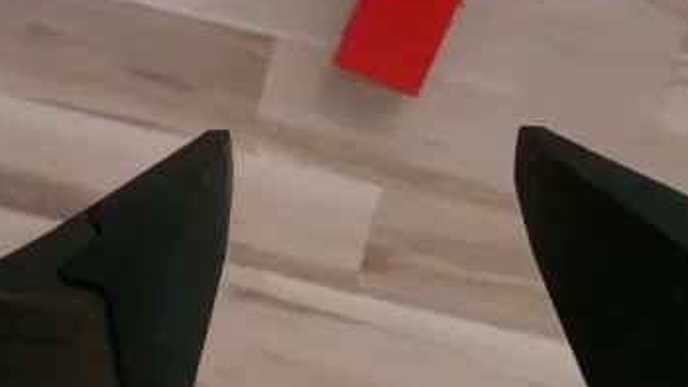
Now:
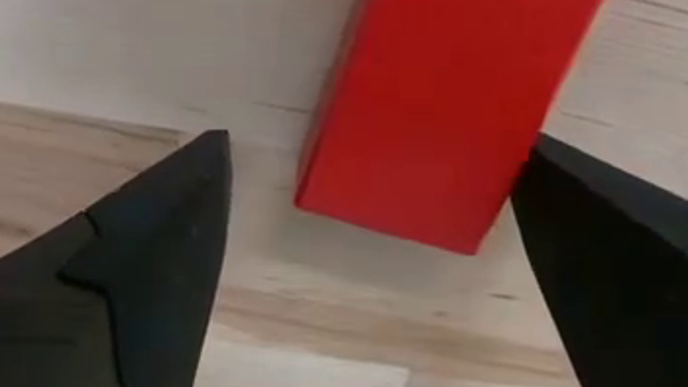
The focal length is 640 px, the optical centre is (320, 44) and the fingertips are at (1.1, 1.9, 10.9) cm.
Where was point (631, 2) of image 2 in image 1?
out of view
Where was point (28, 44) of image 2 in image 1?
out of view
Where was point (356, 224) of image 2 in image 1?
[363, 76]
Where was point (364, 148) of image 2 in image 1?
[366, 40]
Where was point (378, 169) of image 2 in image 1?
[372, 51]
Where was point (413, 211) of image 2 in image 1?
[389, 76]
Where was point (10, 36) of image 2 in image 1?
out of view
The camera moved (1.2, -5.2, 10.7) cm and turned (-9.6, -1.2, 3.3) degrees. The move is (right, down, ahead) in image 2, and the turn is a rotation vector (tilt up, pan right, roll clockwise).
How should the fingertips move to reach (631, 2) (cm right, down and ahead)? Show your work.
Match in image 1: out of view, so can't triangulate
Estimated depth ≈ 9.8 cm
Right of the camera = (x − centre x) × depth / focal length = (631 − 320) × 9.8 / 640 = 4.8 cm
Down from the camera = (y − centre y) × depth / focal length = (2 − 44) × 9.8 / 640 = -0.6 cm
From the fingertips = (right, down, depth) − fingertips = (4.8, -0.6, 9.8) − (1.1, 1.9, 10.9) = (3.7, -2.5, -1.1) cm
Is that point where the fingertips would close? no
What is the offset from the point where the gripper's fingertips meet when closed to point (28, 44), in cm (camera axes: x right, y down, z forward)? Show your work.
Match in image 1: out of view, so can't triangulate
Estimated depth ≈ 9.9 cm
Right of the camera = (x − centre x) × depth / focal length = (28 − 320) × 9.9 / 640 = -4.5 cm
Down from the camera = (y − centre y) × depth / focal length = (44 − 44) × 9.9 / 640 = 0.0 cm
From the fingertips = (right, down, depth) − fingertips = (-4.5, 0.0, 9.9) − (1.1, 1.9, 10.9) = (-5.6, -1.9, -1.0) cm
Is that point where the fingertips would close? no
